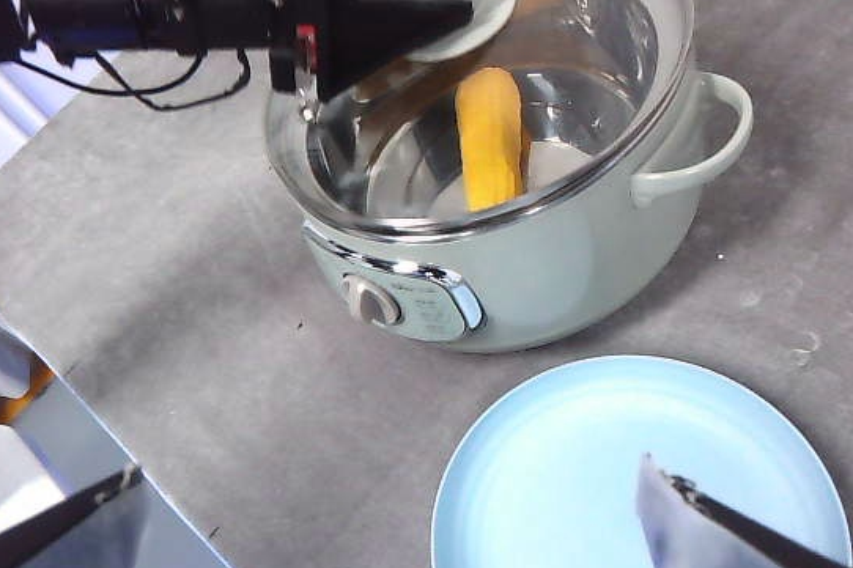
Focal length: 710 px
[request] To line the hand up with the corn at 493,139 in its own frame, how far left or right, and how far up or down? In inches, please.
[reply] Right by 2.3 in, up by 1.3 in
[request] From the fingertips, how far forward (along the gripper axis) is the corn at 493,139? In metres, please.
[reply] 0.343 m
